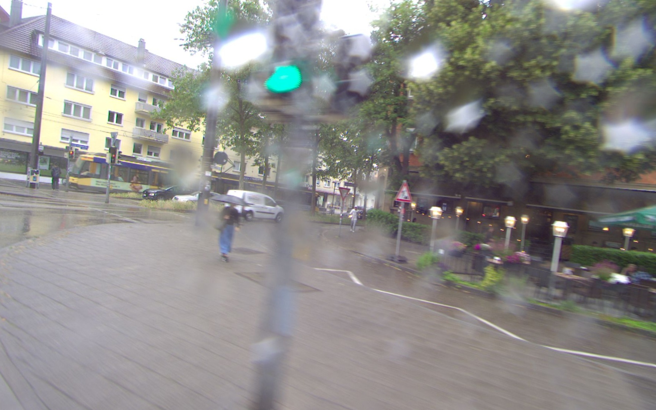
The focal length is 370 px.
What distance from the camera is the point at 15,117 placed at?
3535 centimetres

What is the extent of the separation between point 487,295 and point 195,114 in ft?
67.4

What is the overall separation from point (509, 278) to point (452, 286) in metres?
1.95

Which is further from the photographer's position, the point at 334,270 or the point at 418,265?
the point at 418,265

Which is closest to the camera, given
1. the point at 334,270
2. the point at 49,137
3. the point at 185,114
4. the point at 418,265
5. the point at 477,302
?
the point at 477,302

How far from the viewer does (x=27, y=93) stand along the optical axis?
118 ft

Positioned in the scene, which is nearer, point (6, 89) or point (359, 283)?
point (359, 283)

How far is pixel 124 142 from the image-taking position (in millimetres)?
42163

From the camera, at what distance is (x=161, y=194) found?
28576 millimetres

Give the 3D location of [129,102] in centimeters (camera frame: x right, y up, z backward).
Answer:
(-2205, 1087, -4218)

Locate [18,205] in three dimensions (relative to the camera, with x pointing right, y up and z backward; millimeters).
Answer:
(-12468, -44, -15337)

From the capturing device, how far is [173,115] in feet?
85.0

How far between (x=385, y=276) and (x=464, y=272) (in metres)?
4.00

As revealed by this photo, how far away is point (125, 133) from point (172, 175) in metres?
11.4

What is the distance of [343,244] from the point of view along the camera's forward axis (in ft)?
60.1

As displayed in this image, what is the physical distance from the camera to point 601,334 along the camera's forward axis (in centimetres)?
726

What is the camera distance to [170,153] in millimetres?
46007

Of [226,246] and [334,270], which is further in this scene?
[334,270]

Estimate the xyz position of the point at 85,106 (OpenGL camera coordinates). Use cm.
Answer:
(-2489, 966, -3926)

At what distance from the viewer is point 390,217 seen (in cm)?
2038

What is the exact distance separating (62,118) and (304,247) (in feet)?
146

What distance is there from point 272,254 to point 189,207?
15735 mm

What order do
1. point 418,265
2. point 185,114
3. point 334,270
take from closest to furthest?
1. point 334,270
2. point 418,265
3. point 185,114
